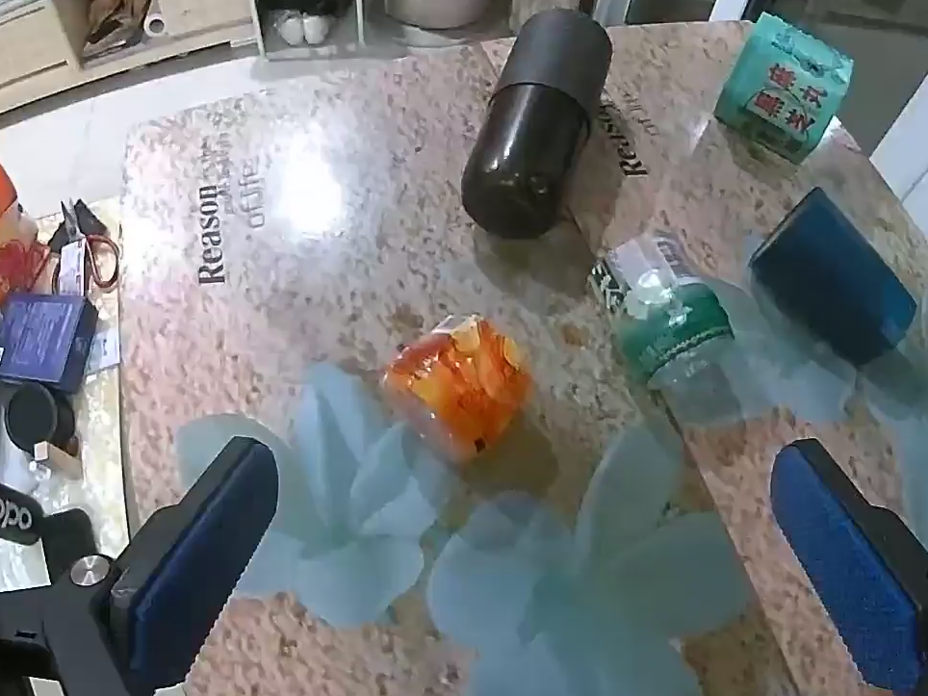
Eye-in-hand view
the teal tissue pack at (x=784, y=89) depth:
16.7 inches
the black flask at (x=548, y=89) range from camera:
15.0 inches
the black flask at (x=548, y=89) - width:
2.7 inches
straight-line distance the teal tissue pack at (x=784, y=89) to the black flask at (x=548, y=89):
7.7 inches
